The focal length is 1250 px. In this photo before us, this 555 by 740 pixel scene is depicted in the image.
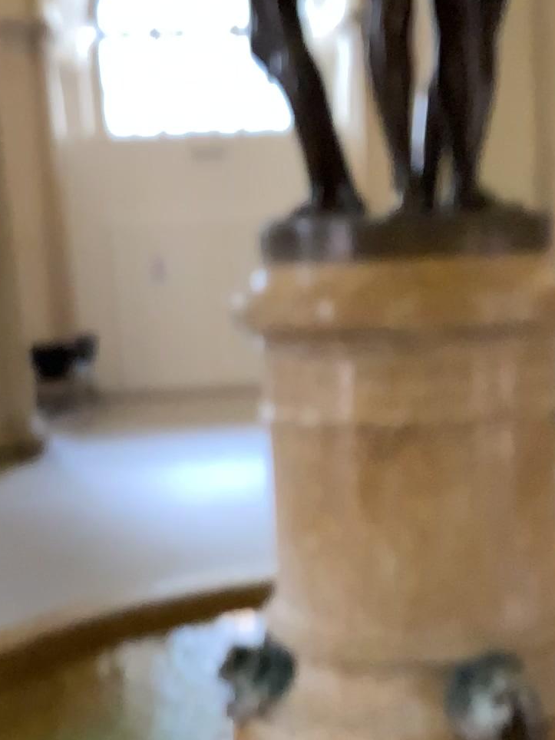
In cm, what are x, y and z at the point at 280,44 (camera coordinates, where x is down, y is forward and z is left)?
(-48, 190, -1)

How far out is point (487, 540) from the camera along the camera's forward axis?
1.75m

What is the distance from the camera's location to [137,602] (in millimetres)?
2726

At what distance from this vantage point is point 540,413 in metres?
1.80

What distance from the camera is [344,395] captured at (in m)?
1.74

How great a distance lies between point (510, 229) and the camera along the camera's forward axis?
5.78 feet

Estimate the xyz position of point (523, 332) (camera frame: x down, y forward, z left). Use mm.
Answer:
(-52, 1731, -339)

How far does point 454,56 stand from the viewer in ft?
6.00

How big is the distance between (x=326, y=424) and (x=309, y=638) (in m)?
0.32

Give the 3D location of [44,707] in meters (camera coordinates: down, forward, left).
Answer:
(0.62, 2.31, 0.43)

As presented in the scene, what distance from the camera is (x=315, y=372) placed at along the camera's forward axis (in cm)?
176

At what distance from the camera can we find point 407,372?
1.71 meters

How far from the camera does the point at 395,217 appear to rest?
5.88 ft
